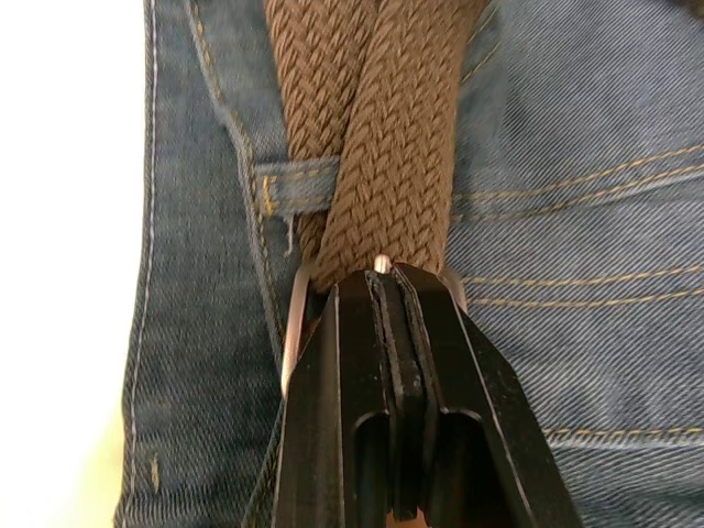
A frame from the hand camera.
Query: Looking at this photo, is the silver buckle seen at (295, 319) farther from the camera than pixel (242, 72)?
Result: no
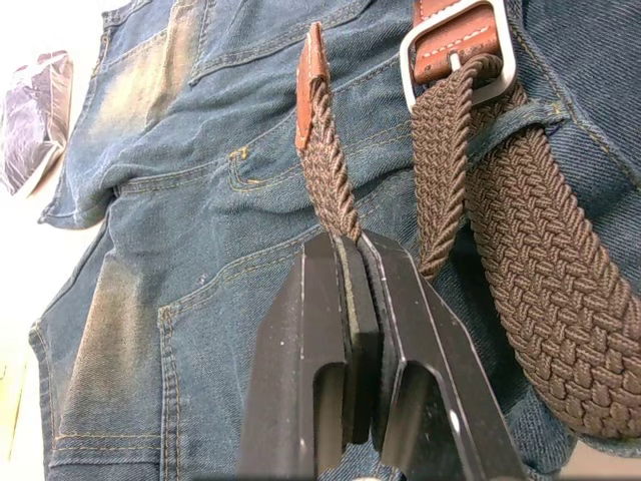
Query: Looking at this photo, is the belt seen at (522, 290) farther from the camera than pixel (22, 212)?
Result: no
